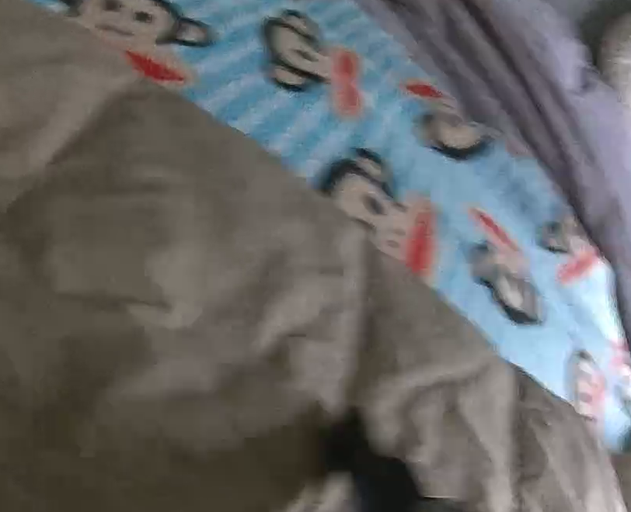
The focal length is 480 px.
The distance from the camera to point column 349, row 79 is 217 mm.
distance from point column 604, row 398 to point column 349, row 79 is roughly 274 mm
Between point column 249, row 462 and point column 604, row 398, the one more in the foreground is point column 249, row 462.
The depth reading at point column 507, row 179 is 285 mm.
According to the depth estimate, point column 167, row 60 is 153 mm from the camera.
